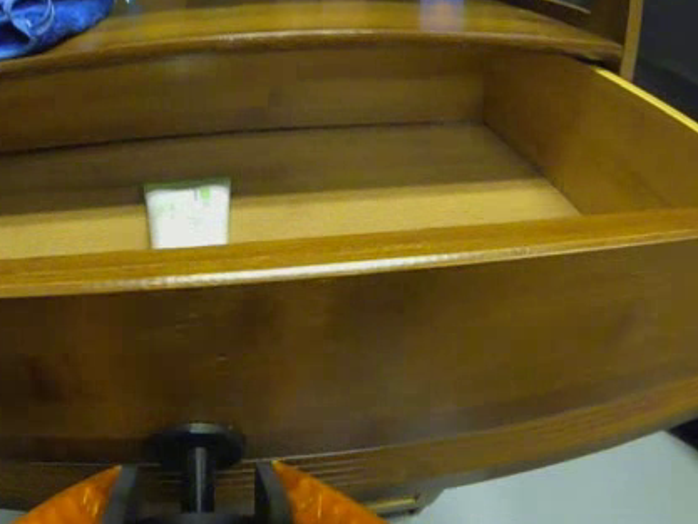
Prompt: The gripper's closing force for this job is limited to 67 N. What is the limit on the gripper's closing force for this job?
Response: The gripper's closing force is limited to 67 N.

Prompt: How distant is the small pale packet at (188, 213) from pixel (452, 82)? A rough figure will do. Answer in a sentence.
Response: Taking depth into account, pixel (452, 82) and the small pale packet at (188, 213) are 256 mm apart.

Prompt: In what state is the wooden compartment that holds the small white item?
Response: Pulled open

Prompt: Let me know the depth of the dark knob at (198, 454). A rough figure will do. Answer in a sentence.
Response: The distance from the camera to the dark knob at (198, 454) is 129 mm.

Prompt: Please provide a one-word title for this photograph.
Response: Drawer

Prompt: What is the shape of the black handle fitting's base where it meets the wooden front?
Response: The base of the black fitting is round.

Prompt: When you look at this picture and think about how far things are from the camera, which would you say is nearer, pixel (42, 295) or the point at (290, 25)? Answer in a sentence.
Response: Between the point at (290, 25) and pixel (42, 295), the nearer to the camera turns out to be pixel (42, 295).

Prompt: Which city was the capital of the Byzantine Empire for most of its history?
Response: Constantinople was the capital of the Byzantine Empire for most of its history.

Prompt: Which object has the greater depth, the small pale packet at (188, 213) or pixel (307, 97)? Answer in a sentence.
Response: Of the two, the small pale packet at (188, 213) and pixel (307, 97), the farther is pixel (307, 97).

